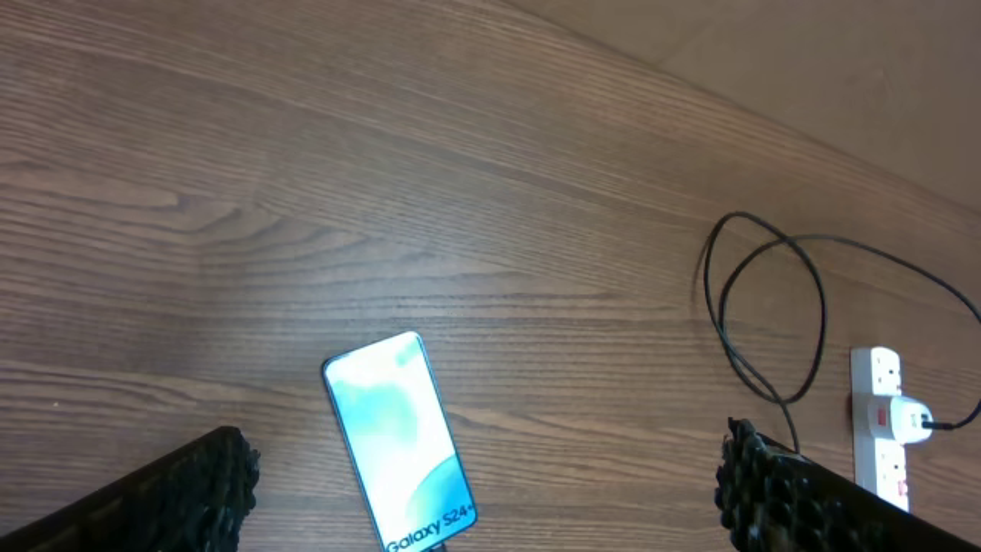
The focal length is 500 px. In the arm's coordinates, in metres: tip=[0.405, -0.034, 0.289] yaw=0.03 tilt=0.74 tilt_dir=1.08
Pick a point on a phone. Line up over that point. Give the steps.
Phone: pixel (379, 377)
Spot straight below the gripper: (319, 382)
Gap right in the picture ≈ 0.041 m
Gap up in the picture ≈ 0.004 m
Picture right, in the arm's axes = (cos(yaw), sin(yaw)) = (cos(0.03), sin(0.03)) = (1.000, 0.030)
Picture up, in the arm's axes = (-sin(yaw), cos(yaw)) = (-0.030, 1.000)
Move = gap right × picture right + gap up × picture up = 0.041 × (1.000, 0.030) + 0.004 × (-0.030, 1.000) = (0.041, 0.005) m
Goal = tip + move = (0.405, -0.034) + (0.041, 0.005) = (0.446, -0.029) m
Length of the move = √(0.041² + 0.005²) = 0.041 m
Lined up to begin with (within 0.02 m)? 0.041 ≥ 0.02, so no
